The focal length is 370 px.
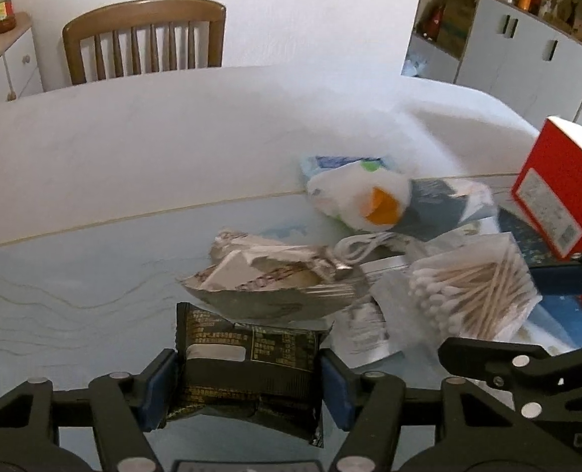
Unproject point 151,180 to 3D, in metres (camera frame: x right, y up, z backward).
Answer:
(-0.114, 0.047, -0.293)

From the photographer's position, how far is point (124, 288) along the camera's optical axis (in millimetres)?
216

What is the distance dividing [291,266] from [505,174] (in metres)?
0.359

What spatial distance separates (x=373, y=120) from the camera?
1.421 ft

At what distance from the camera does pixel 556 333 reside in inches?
9.67

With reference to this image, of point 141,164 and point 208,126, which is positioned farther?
point 208,126

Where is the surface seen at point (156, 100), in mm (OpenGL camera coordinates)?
(-152, 162, -399)

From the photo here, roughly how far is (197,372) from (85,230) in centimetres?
18.1

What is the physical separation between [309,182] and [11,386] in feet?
0.821

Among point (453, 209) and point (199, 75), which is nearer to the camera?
point (453, 209)

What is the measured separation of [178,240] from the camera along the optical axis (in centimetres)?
25.1

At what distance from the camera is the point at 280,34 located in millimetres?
1013

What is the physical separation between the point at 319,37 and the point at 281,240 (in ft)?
3.357

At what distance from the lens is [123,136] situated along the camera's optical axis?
338 millimetres

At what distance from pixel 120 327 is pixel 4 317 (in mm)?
83

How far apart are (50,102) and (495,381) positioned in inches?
20.36

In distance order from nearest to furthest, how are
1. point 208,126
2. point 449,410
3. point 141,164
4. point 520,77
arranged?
point 449,410, point 141,164, point 208,126, point 520,77

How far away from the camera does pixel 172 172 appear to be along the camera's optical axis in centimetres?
30.4

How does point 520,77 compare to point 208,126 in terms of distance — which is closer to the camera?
point 208,126

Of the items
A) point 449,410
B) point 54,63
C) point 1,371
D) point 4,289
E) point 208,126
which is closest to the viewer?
point 449,410

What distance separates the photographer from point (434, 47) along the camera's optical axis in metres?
2.420

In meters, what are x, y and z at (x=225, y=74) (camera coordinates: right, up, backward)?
(-0.083, 0.221, -0.471)

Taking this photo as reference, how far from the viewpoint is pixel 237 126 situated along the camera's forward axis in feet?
1.225
